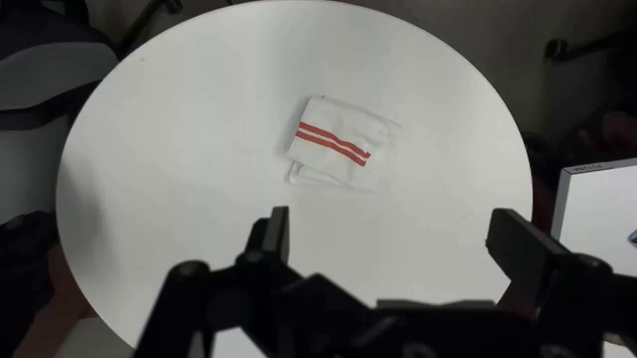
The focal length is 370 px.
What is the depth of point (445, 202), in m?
0.664
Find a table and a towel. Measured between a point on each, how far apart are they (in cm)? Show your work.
Table: pixel (174, 164), depth ~ 64.1 cm
Towel: pixel (328, 154), depth ~ 61.9 cm
Gap across the image ~ 26.9 cm
Depth gap = 64.1 - 61.9 = 2.2 cm
Total distance = sqrt(gap across the image**2 + depth gap**2) = sqrt(26.9**2 + 2.2**2) = 27.0 cm
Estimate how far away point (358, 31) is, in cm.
55.2
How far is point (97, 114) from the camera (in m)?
0.604
